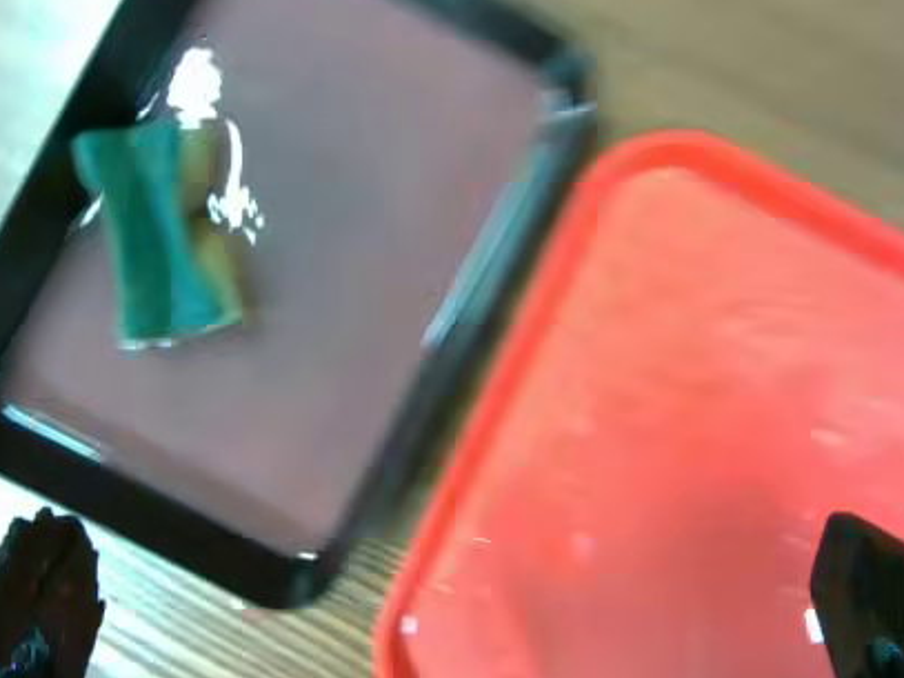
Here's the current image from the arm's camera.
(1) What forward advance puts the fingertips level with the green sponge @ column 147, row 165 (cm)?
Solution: That'd be 22.0 centimetres.
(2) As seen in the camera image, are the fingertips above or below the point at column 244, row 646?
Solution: The fingertips appear above the point at column 244, row 646 in the camera image.
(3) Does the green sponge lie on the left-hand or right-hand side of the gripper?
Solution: Left, as far as I can tell.
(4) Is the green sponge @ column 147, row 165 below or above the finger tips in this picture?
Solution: The green sponge @ column 147, row 165 appears above the finger tips in the picture.
